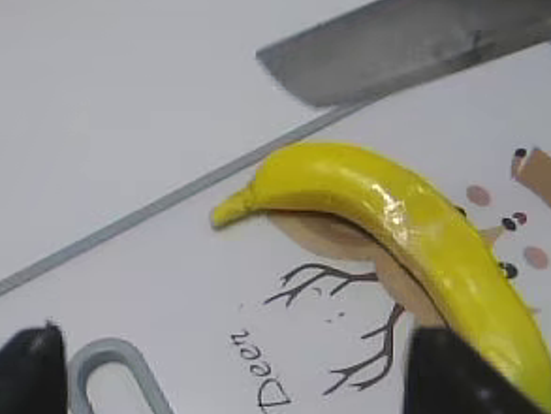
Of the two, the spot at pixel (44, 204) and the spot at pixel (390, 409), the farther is the spot at pixel (44, 204).
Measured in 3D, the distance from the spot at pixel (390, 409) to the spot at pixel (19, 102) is 280 millimeters.
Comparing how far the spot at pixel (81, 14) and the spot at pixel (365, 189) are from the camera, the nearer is the spot at pixel (365, 189).
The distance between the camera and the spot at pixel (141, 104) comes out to 533 millimeters.
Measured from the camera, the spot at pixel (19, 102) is 540 millimeters away.
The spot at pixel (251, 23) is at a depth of 562 millimeters.
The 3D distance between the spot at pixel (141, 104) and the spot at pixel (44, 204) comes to 84 millimeters.
